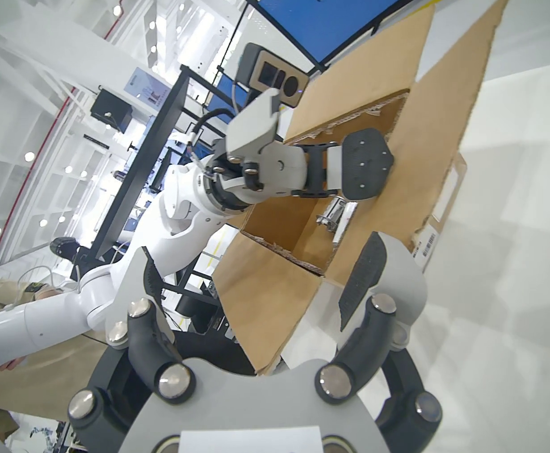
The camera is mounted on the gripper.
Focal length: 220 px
Which lies at a shorter distance from the camera: the printed label @ (428, 244) or the spot at pixel (55, 138)? Reply in plain English. The printed label @ (428, 244) is nearer the lens.
Identify whichever of the spot at pixel (333, 180) and the spot at pixel (176, 235) lies farther from the camera. Reply in plain English. The spot at pixel (176, 235) is deeper.
How far into the scene is the spot at pixel (263, 160), counting from the camera? Reply in plain English. 179 mm.
Which of these two is further from the camera: the spot at pixel (132, 89), the spot at pixel (138, 330)? Reply in plain English. The spot at pixel (132, 89), I'd say.
Depth to the spot at pixel (309, 68), please. Reply in plain English. Approximately 2526 mm.
Quick check: how far is the printed label @ (428, 244) from the spot at pixel (138, 330)? Reply in plain English. roughly 339 mm
Find the real distance, not the image one, between the spot at pixel (333, 180) and the spot at pixel (309, 68). Reply in plain English. It comes to 3012 mm.
